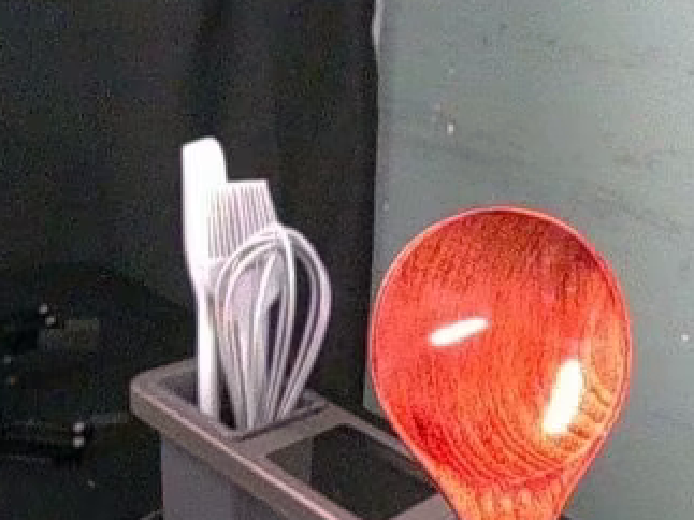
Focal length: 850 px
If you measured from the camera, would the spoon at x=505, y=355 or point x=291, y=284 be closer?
The spoon at x=505, y=355.
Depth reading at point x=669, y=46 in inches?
~30.3 inches.
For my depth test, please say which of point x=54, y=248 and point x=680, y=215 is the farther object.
Point x=54, y=248.
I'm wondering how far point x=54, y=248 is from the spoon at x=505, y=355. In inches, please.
~34.4 inches.
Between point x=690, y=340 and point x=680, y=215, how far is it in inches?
~4.9 inches.
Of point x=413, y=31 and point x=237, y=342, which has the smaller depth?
Point x=237, y=342.
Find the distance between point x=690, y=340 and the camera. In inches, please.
~31.4 inches.
